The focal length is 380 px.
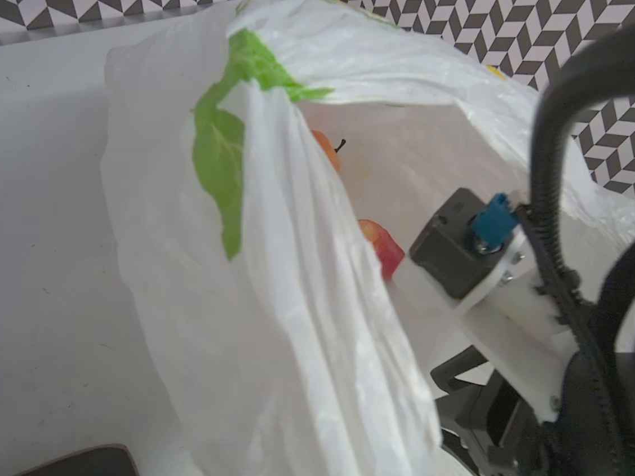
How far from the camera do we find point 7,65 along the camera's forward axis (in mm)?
432

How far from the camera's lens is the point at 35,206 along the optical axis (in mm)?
353

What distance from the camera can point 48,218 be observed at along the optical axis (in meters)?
0.349

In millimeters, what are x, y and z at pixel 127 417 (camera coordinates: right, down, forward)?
(-127, 117, 275)

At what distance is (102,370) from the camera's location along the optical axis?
28.9 centimetres

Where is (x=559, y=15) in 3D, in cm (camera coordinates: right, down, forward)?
(30.1, -25.9, 44.7)

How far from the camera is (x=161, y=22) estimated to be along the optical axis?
20.87 inches

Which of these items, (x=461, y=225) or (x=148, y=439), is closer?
(x=461, y=225)

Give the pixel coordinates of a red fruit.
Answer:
[381, 252]

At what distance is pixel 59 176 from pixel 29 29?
20.2 cm

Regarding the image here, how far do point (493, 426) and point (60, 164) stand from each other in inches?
15.65

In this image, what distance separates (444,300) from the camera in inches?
5.97

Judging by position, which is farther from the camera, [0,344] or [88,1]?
[88,1]

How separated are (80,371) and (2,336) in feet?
0.178

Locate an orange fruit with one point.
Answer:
[328, 150]

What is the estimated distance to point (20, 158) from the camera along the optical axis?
1.235 ft

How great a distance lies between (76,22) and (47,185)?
231mm

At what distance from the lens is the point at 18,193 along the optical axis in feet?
1.170

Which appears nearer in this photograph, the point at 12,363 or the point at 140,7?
the point at 12,363
